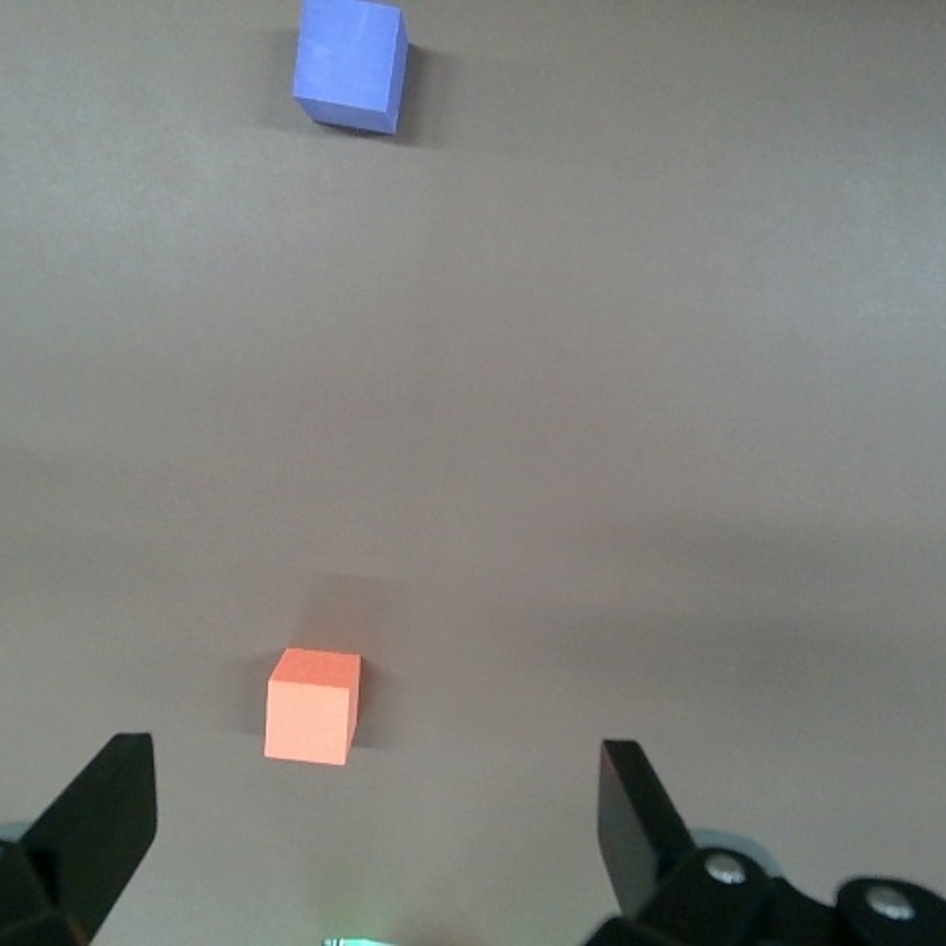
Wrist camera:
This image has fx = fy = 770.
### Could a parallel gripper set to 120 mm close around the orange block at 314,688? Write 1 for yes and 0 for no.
1

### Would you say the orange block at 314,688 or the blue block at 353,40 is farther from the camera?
The orange block

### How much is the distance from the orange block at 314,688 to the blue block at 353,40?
Roughly 432 mm

